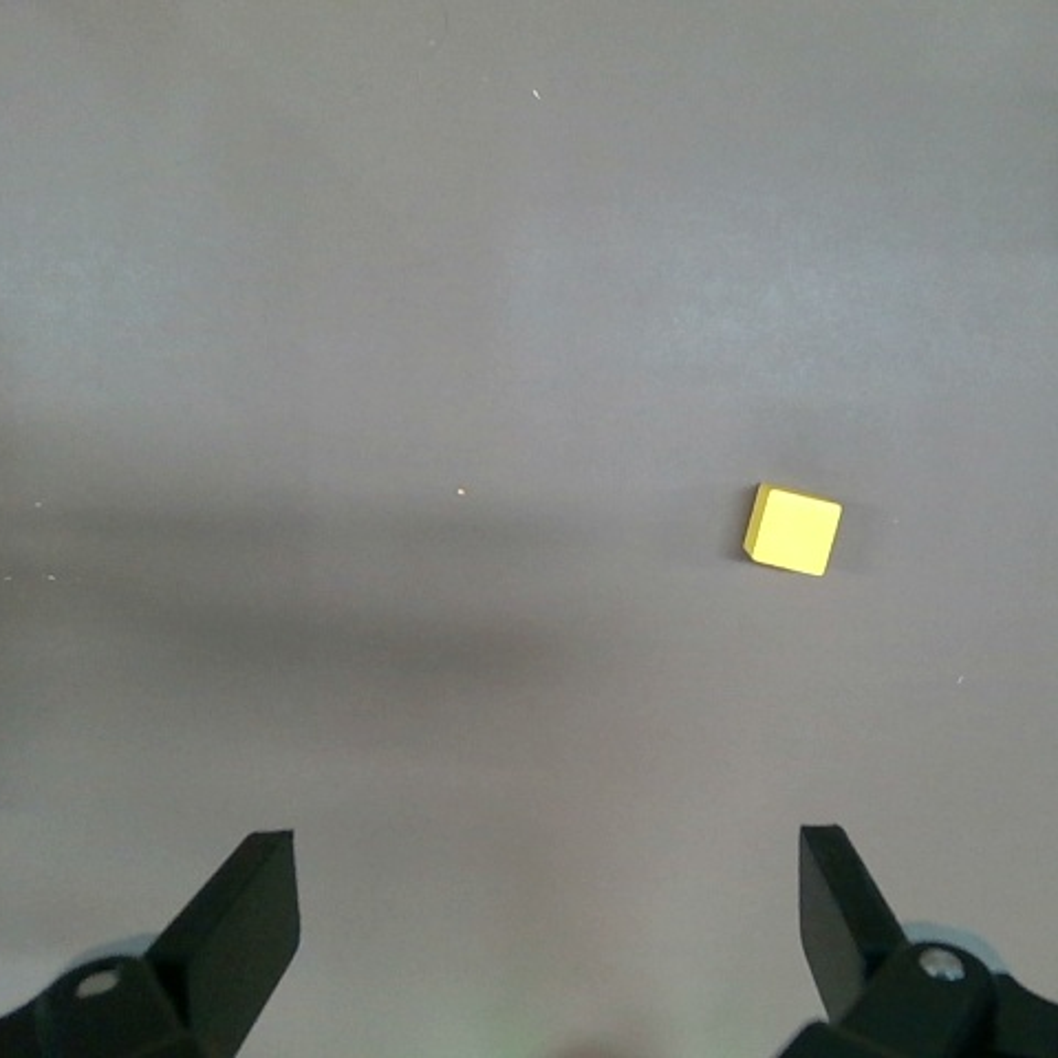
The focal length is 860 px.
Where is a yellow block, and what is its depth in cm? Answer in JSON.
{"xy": [792, 527], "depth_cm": 56.1}
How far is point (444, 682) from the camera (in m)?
0.639
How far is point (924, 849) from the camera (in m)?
0.650
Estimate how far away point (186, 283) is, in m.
0.594
